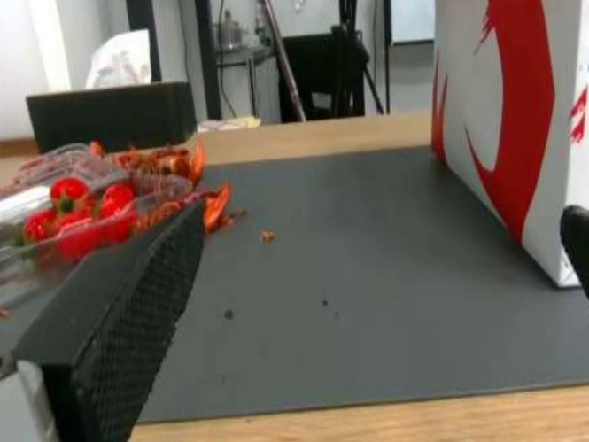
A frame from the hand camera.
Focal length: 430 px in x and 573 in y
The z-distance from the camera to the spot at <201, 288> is 12.4 in.
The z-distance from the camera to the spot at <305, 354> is 9.4 in.
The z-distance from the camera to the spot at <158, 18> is 42.4 in.
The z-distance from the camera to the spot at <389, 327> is 9.7 in.
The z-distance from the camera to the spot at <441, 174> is 17.7 in.
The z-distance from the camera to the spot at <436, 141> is 18.8 in.
